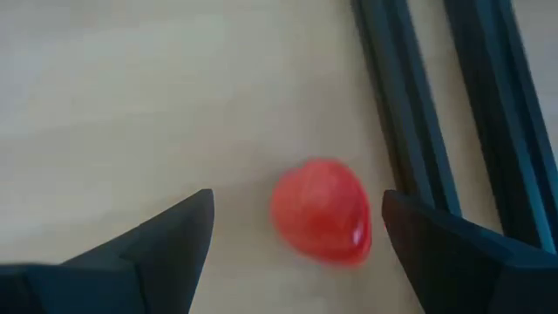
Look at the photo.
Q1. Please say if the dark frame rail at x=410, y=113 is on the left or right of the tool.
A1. right

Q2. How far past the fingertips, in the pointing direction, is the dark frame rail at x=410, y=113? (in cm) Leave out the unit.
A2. 4.4

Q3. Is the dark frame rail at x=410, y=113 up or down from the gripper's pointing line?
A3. up

